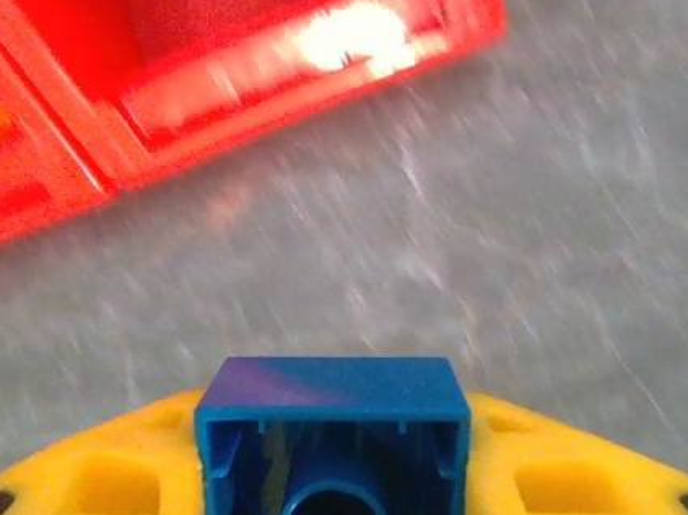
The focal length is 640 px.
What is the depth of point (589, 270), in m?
0.186
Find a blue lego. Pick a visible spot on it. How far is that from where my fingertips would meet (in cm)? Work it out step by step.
Where the fingertips would meet: pixel (345, 425), depth: about 9.3 cm
Blue lego: pixel (334, 455), depth: about 8.0 cm
Forward = object depth - fingertip depth = 8.0 - 9.3 = -1.3 cm
Right of the fingertips: about -0.2 cm
Down from the fingertips: about -0.1 cm
Distance = sqrt(forward^2 + right^2 + down^2) = sqrt((-1.3)^2 + (-0.2)^2 + (-0.1)^2) = 1.3 cm
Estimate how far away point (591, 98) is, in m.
0.195
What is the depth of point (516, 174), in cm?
19.5
